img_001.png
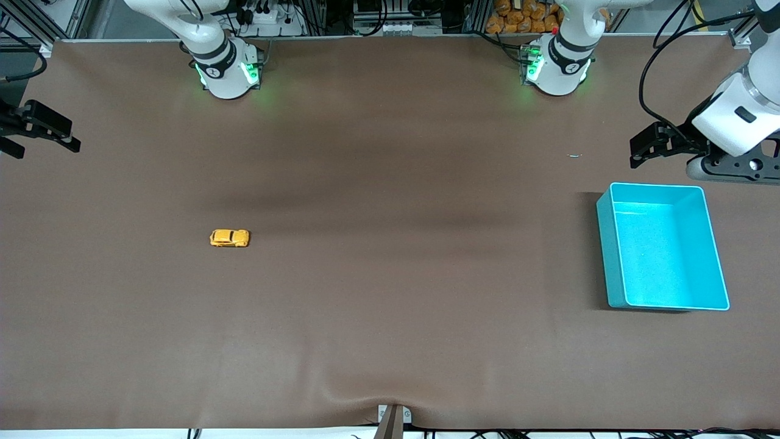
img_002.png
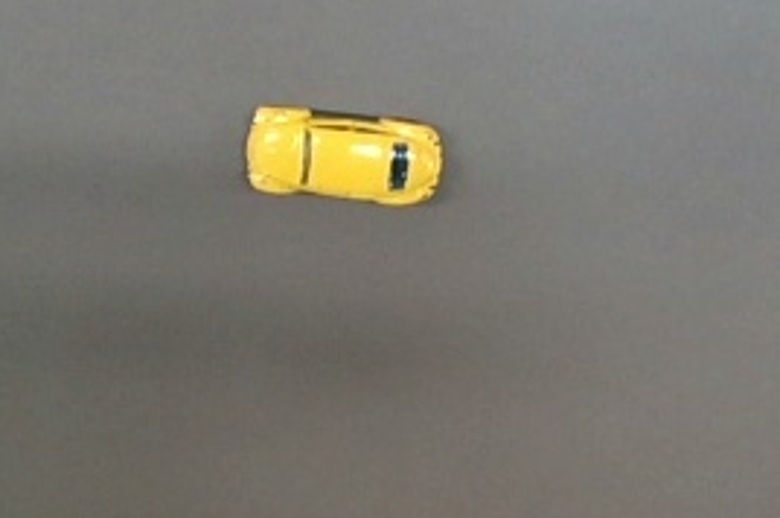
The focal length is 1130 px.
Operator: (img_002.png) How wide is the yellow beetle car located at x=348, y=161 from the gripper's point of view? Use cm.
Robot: 4.1 cm
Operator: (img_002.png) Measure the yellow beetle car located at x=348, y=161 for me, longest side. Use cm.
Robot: 10.1 cm
